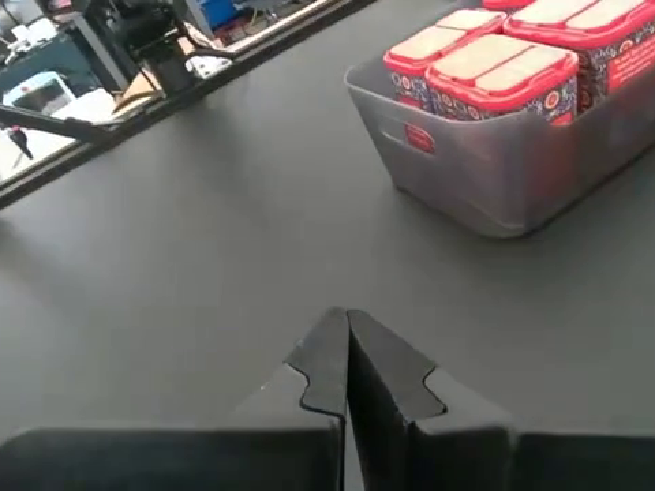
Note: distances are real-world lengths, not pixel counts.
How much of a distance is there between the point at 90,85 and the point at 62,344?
2.425 meters

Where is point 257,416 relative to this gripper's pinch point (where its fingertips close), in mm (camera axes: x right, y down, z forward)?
(-14, 3, -54)

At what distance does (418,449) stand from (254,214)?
318 millimetres

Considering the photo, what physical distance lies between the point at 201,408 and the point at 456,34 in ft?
0.849

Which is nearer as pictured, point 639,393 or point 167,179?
point 639,393

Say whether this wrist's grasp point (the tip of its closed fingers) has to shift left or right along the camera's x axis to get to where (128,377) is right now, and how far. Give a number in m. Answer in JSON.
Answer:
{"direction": "left", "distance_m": 0.134}

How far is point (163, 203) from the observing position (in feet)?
1.446

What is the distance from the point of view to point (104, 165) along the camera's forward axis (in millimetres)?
588

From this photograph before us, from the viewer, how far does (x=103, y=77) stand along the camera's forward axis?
2320 millimetres

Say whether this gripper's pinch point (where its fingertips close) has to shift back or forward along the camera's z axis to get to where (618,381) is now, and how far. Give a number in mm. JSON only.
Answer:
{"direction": "forward", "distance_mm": 73}

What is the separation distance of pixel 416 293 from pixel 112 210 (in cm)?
36.7

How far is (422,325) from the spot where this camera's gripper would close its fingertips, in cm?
13.2

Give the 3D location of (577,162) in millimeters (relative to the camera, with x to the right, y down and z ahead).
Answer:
(128, -42, 232)

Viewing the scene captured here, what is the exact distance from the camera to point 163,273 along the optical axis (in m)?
0.351

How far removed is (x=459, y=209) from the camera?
10.31 inches

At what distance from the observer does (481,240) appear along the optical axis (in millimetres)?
260

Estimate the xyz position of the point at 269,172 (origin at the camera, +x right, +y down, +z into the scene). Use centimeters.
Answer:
(-5.4, -6.7, 40.6)

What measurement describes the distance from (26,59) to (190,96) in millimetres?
2139

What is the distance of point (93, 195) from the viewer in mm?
525

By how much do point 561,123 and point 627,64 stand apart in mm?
47

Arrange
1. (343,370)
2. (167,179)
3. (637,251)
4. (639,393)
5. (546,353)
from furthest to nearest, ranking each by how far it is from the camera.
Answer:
(167,179)
(637,251)
(546,353)
(639,393)
(343,370)

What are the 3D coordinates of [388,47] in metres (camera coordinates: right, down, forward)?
(0.070, -0.232, 0.521)

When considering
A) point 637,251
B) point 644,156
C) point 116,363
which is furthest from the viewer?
point 116,363

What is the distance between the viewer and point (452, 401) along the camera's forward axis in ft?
0.209

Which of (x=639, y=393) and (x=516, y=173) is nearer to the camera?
(x=639, y=393)

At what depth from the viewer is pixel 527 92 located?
0.198m
